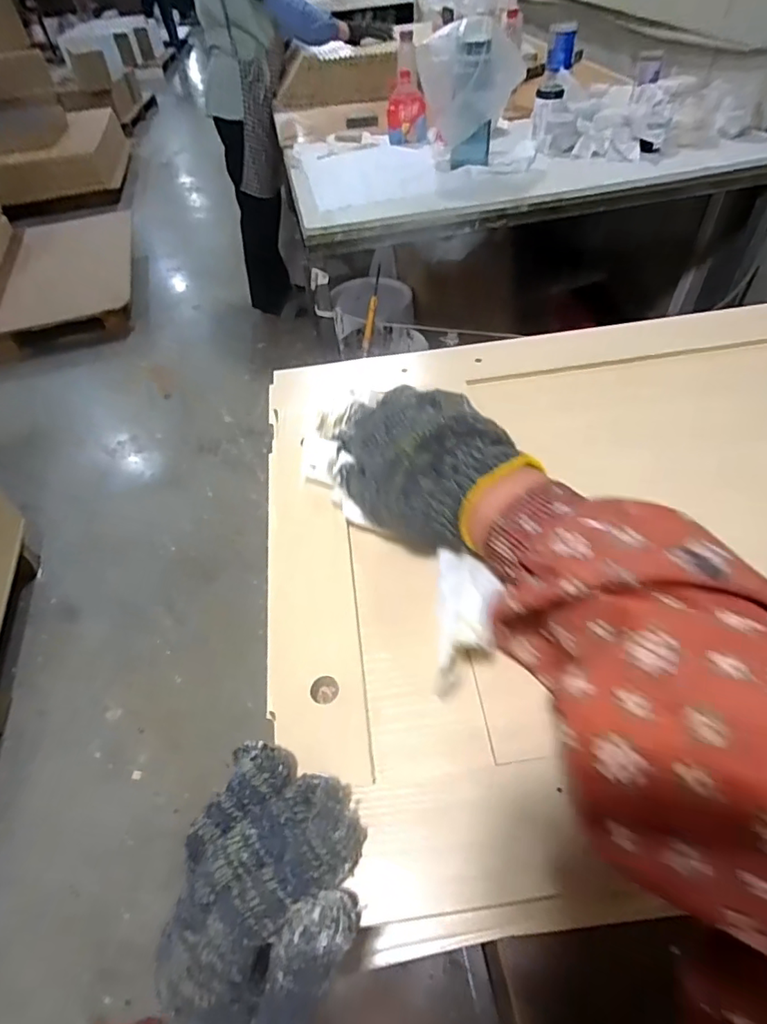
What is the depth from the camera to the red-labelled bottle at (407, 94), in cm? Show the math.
Edges: (407, 29), (407, 145)
Physical size across the view: about 31.8 cm
Size in pixels = 145 - 29 = 116 px
Focal length: about 520 px
Depth = focal length * physical size / size in pixels = 520 * 31.8 / 116 = 142.6 cm
